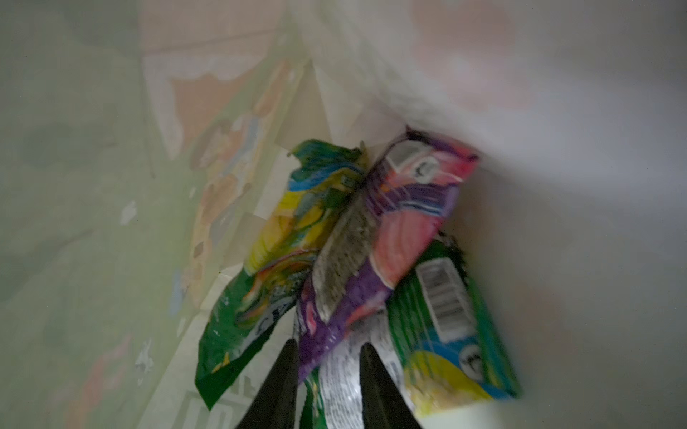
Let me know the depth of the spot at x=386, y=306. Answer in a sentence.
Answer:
The camera sees the spot at x=386, y=306 at a depth of 0.134 metres.
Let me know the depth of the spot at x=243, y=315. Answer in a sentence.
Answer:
The camera sees the spot at x=243, y=315 at a depth of 0.147 metres.
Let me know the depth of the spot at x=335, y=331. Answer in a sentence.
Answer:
The camera sees the spot at x=335, y=331 at a depth of 0.132 metres.
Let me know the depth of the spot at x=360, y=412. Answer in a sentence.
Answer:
The camera sees the spot at x=360, y=412 at a depth of 0.125 metres.
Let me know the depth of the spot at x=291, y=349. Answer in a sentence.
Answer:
The camera sees the spot at x=291, y=349 at a depth of 0.087 metres.
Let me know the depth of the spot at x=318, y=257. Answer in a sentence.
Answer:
The camera sees the spot at x=318, y=257 at a depth of 0.160 metres.
